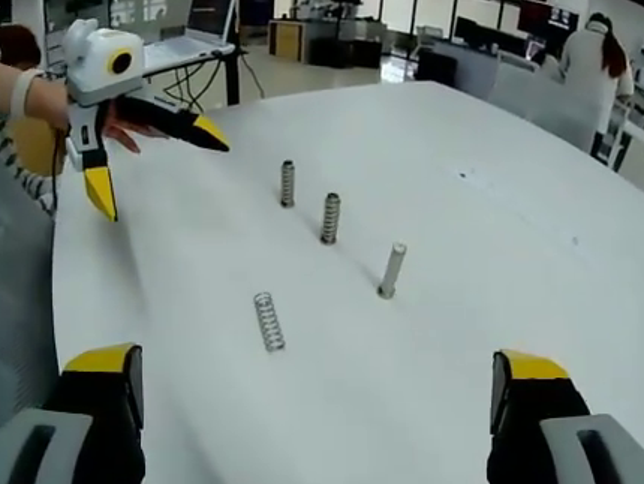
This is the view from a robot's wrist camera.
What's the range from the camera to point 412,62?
Around 444.1 cm

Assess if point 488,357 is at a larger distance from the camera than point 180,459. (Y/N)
Y

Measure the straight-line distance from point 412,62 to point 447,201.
Around 511.1 cm

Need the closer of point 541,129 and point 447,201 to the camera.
Point 447,201

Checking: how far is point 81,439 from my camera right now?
Around 4.9 cm

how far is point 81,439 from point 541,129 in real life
Around 111.2 cm

